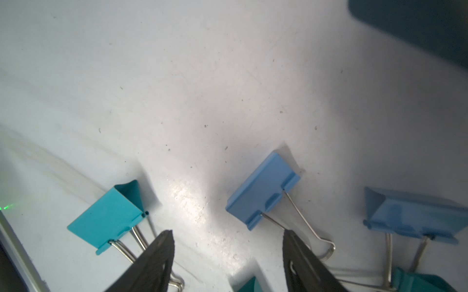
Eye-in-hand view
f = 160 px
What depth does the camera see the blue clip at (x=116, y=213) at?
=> From the lens, the blue clip at (x=116, y=213) is about 123 millimeters away.
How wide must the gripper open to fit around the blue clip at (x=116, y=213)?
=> To fit around the blue clip at (x=116, y=213), the fingers should spread 31 millimeters.
